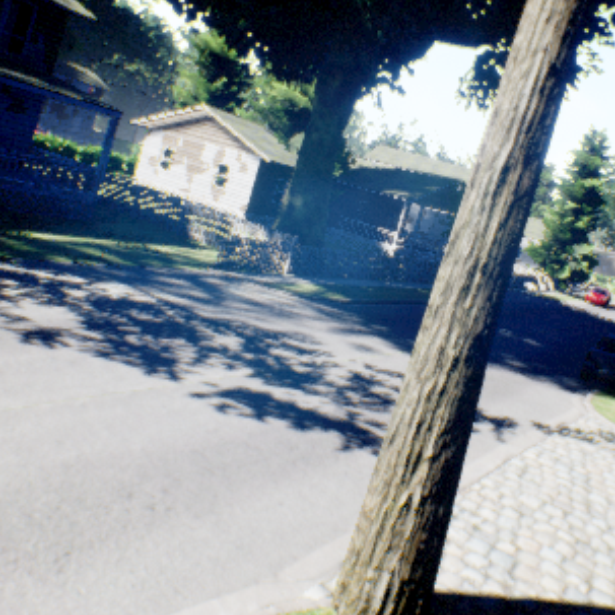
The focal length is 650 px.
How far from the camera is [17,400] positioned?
944cm

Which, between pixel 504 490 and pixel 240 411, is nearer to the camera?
pixel 504 490

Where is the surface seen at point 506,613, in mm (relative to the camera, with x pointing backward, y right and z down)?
(-7108, 2116, 3128)

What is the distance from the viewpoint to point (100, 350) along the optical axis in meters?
12.2

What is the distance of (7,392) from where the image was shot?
9607mm

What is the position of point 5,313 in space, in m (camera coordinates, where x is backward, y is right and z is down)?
(-12.85, -5.41, -0.01)

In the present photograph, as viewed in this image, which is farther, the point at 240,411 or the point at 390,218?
the point at 390,218

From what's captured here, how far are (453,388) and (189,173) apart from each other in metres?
38.2

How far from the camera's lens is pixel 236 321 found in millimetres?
16673

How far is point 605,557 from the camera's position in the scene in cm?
888

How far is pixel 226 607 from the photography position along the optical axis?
634 centimetres

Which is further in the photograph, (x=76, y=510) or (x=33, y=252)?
(x=33, y=252)

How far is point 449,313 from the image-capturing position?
580cm

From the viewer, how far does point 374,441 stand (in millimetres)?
11046

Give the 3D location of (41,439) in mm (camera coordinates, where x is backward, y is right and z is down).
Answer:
(-8577, -3089, 1479)

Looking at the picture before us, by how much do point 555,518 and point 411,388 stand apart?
5.04m

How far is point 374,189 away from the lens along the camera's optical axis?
44930mm

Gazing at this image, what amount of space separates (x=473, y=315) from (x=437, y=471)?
4.69 feet

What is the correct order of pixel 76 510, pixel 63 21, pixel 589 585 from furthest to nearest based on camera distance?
pixel 63 21, pixel 589 585, pixel 76 510

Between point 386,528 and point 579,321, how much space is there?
36.2 metres

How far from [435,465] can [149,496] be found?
11.4ft

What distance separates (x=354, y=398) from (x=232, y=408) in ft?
9.60

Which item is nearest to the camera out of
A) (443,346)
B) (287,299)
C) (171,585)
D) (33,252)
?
(443,346)
